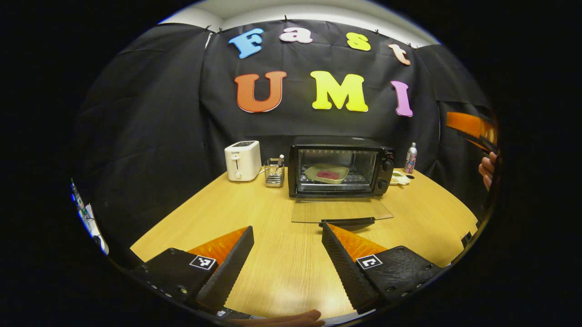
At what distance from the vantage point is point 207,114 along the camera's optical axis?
72.2 cm

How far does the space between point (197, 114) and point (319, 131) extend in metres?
0.71

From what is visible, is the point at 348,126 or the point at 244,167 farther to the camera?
the point at 348,126

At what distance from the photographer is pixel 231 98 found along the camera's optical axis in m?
0.70

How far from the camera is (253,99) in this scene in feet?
2.35

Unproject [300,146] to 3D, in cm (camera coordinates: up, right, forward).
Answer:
(6.4, 3.0, 38.8)

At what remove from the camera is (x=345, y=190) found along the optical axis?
425 mm

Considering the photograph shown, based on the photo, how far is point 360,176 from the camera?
0.48 metres

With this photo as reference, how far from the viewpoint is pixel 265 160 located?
820 millimetres

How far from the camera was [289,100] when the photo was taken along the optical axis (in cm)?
70.9

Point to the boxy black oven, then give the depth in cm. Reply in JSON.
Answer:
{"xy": [340, 166], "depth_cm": 55.3}

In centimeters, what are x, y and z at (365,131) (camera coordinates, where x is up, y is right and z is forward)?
(22.5, 42.8, 71.0)

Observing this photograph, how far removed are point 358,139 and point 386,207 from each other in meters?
0.30

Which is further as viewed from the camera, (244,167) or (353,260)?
(244,167)

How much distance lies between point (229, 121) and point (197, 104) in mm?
246

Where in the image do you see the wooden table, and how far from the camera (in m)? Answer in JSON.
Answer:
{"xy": [272, 254], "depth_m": 0.242}

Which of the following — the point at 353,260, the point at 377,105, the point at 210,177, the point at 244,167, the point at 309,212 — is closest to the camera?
the point at 353,260

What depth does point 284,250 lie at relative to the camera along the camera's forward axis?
253 millimetres

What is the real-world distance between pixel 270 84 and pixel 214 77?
35.3cm
